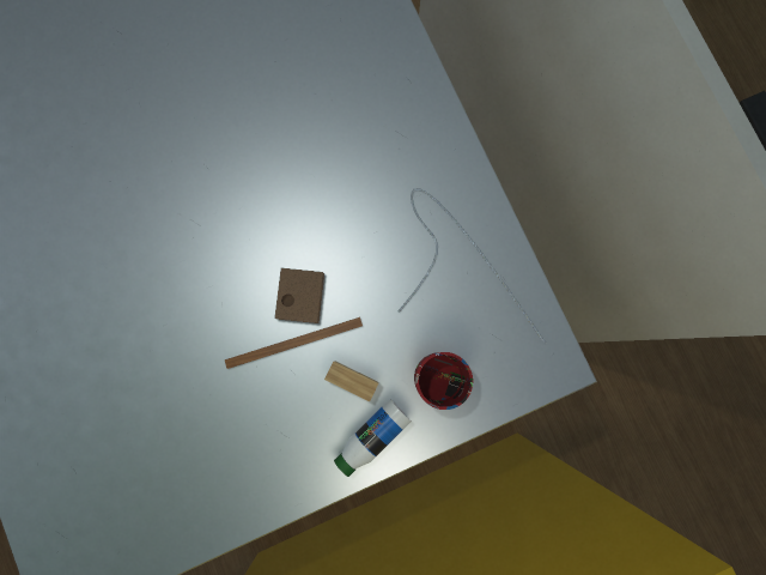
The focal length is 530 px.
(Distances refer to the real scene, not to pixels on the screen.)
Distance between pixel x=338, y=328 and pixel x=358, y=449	17cm
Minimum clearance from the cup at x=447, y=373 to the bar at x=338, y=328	9cm
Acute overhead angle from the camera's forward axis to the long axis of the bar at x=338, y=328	74°
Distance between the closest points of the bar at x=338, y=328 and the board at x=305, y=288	1cm
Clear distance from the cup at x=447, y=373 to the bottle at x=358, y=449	3cm
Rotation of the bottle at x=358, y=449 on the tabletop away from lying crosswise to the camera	44°
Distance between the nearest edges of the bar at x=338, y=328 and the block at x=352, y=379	3cm
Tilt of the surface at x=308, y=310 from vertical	90°
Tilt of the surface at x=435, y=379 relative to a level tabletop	0°
